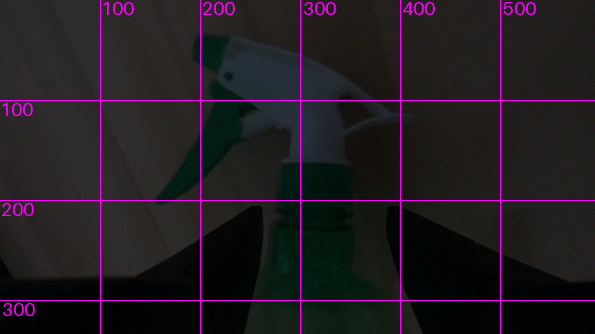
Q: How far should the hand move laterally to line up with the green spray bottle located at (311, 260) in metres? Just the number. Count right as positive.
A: -0.006
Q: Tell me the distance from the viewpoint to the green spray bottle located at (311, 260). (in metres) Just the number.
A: 0.107
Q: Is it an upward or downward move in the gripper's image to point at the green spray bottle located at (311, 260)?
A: down
